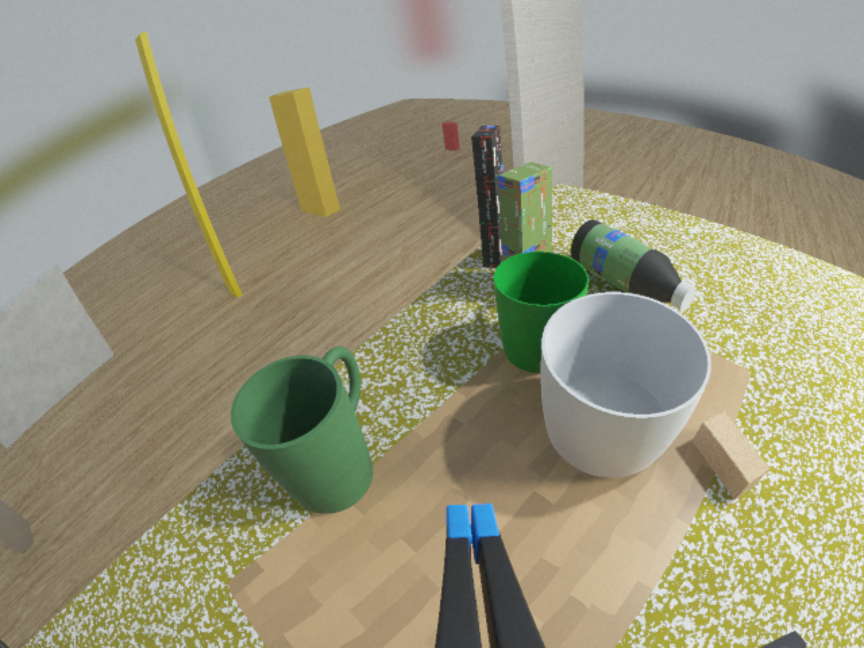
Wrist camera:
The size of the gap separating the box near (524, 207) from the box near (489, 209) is 3.6 centimetres.
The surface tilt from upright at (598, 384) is 90 deg.
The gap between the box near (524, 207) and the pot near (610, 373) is 11.8 centimetres.
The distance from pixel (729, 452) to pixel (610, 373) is 13.3 centimetres.
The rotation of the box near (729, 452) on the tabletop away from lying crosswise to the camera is 75 deg.
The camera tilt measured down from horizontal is 40 deg.
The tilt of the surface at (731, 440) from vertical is 90 deg.
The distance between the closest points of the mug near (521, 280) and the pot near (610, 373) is 0.6 centimetres.
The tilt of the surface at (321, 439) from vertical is 0 deg.
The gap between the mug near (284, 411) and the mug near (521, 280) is 12.8 centimetres.
